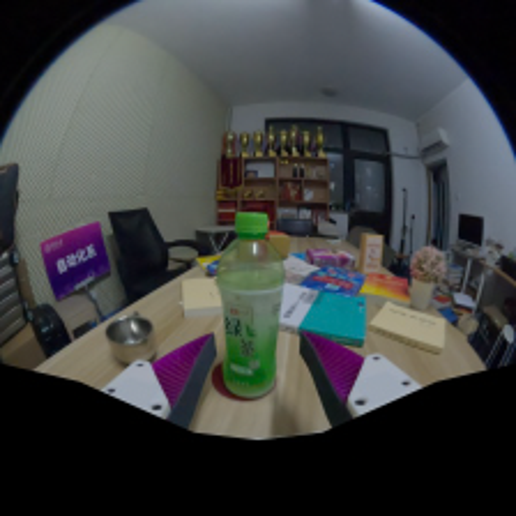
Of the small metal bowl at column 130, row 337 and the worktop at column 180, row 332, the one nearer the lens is the small metal bowl.
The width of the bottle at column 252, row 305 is 4.8 centimetres.
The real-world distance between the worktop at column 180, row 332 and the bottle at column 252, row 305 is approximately 24.0 centimetres.
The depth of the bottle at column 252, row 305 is 15.5 centimetres.
